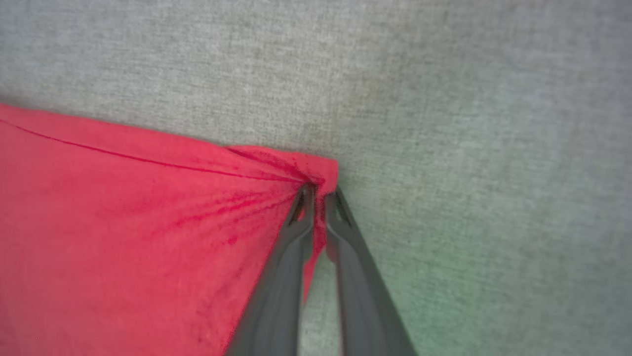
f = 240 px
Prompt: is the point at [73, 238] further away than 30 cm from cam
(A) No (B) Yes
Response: (A) No

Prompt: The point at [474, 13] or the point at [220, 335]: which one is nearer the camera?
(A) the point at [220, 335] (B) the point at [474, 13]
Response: (B) the point at [474, 13]

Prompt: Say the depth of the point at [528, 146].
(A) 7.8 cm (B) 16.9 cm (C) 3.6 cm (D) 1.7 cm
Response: (A) 7.8 cm

